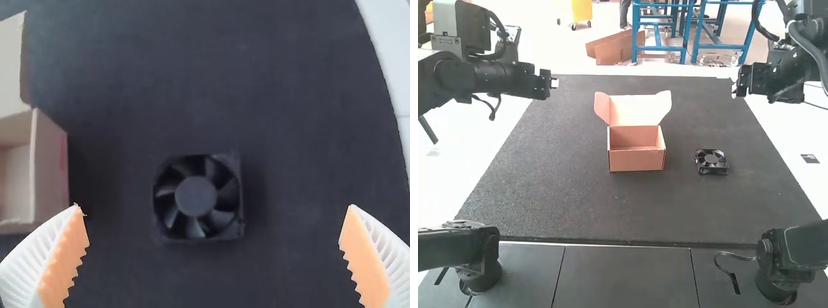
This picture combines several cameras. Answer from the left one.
Query: how wide is the fan seen at (197, 195), more than 220mm?
Result: nope
Query: depth of the fan seen at (197, 195)
I need it in mm.
Result: 358mm
